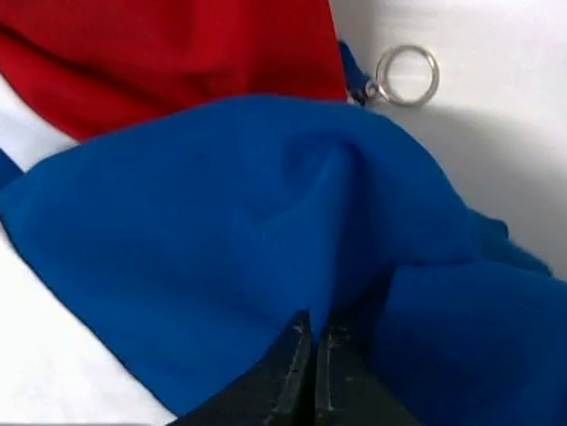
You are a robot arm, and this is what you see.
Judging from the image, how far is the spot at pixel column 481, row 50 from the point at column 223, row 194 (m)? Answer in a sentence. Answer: I'd say 0.107 m.
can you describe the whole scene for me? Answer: a crumpled piece of blue fabric lies across a white surface, with some red fabric behind it at the upper left. a small silver-coloured metal ring sits near the top right. the dark tips of a gripper reach in from the bottom edge.
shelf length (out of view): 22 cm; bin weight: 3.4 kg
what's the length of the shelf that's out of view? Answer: 22 cm
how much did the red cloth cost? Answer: i can't tell the price of the red cloth from a photo.
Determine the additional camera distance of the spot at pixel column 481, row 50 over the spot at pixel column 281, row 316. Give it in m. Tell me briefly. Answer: 0.056 m.
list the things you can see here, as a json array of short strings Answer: ["blue fabric", "red fabric", "metal ring", "white surface", "dark gripper"]
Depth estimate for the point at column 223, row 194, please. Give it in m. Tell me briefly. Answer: Roughly 0.151 m.
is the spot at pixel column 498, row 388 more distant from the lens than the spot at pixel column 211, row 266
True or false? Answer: False
